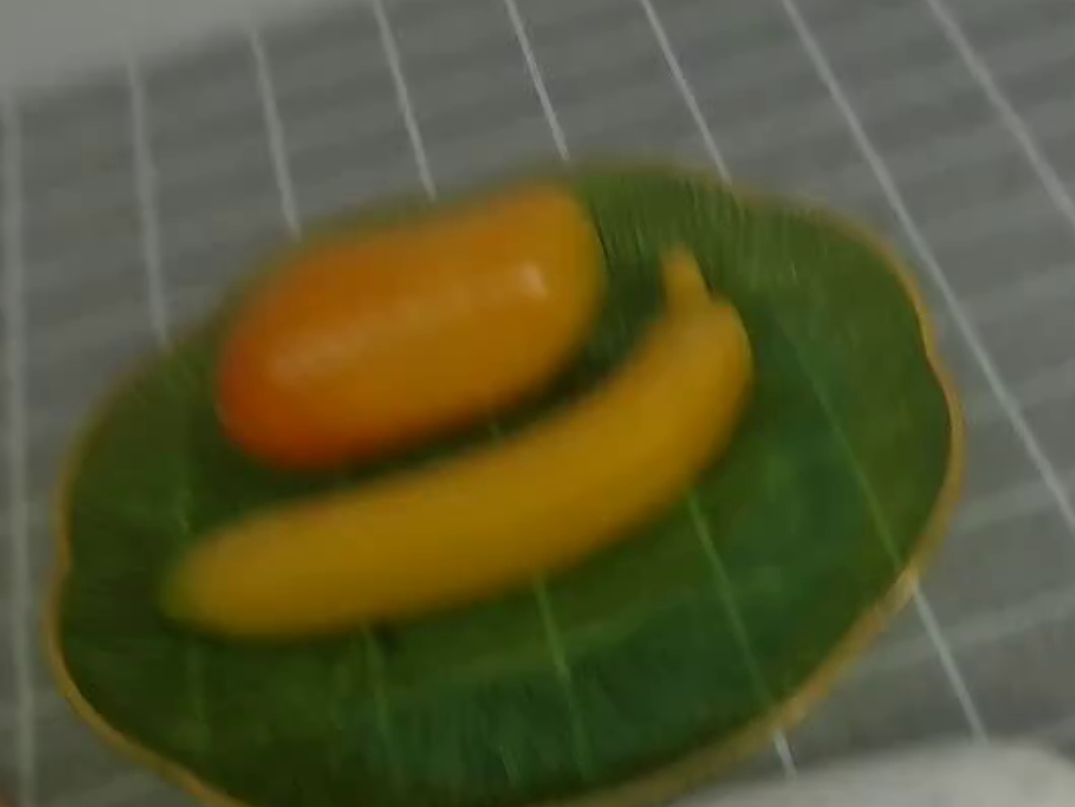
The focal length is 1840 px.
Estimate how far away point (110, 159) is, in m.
0.660
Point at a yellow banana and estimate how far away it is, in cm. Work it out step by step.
Position in the image: (448, 533)
Opposite edges: (249, 637), (745, 334)
Size in the image = √((745 − 249)² + (637 − 334)²) = 581 px
Actual size ≈ 15.9 cm
Depth = focal length × actual size ÷ size in the image = 1840 × 15.9 ÷ 581 = 50.4 cm
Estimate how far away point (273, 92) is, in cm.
67.0
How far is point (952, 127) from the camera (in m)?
0.598
